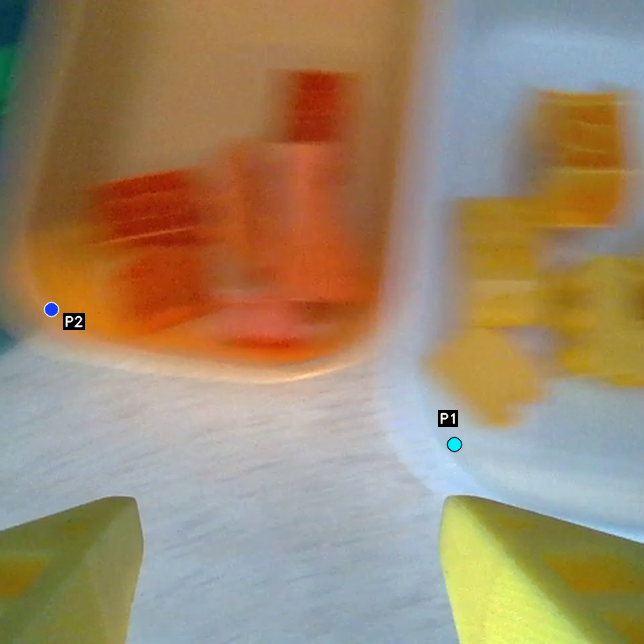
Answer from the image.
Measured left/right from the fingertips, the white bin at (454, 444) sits 7.6 cm right.
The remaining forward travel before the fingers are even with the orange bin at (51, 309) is 12.5 cm.
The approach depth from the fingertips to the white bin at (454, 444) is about 12.1 cm.
